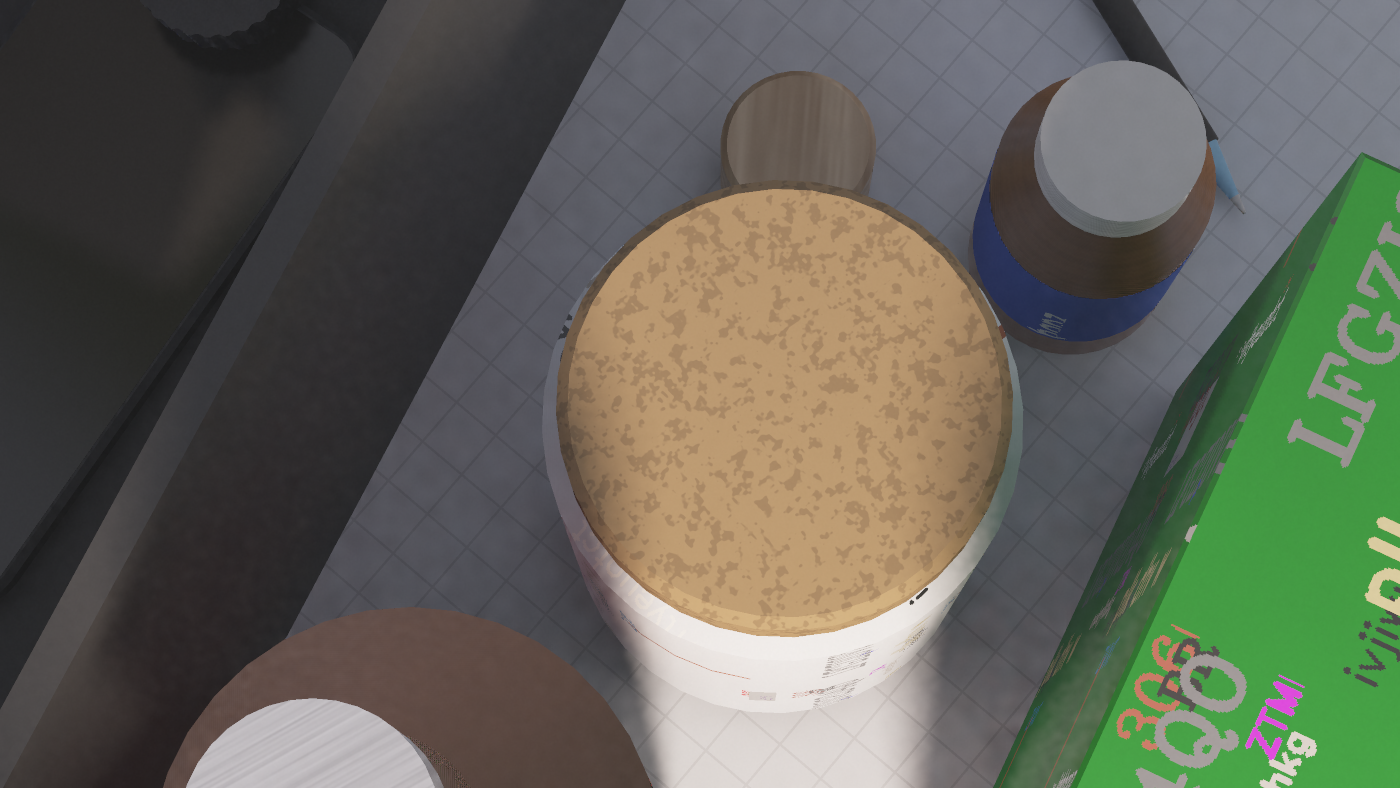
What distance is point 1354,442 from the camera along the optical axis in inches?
18.91

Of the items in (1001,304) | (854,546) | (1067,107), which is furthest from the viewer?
(1001,304)

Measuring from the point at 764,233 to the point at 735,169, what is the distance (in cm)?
11.7

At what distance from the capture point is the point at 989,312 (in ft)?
1.810

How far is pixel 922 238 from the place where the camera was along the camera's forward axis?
0.552 m

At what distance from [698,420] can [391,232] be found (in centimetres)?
7.6

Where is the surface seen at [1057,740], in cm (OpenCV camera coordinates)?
(5.9, 5.7, 54.8)

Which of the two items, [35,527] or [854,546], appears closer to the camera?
[854,546]

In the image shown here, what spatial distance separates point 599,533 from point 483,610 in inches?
5.60

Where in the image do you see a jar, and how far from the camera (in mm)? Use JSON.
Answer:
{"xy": [780, 441], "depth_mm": 547}

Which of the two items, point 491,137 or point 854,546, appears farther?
point 491,137

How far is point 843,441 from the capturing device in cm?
54.7

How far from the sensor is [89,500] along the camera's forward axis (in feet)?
2.249

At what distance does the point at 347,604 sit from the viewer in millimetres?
684

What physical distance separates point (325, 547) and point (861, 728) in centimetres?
11.6

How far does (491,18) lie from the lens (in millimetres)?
582

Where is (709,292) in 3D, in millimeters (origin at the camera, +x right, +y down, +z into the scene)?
(2, -17, 551)

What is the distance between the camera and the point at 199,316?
2.250 ft
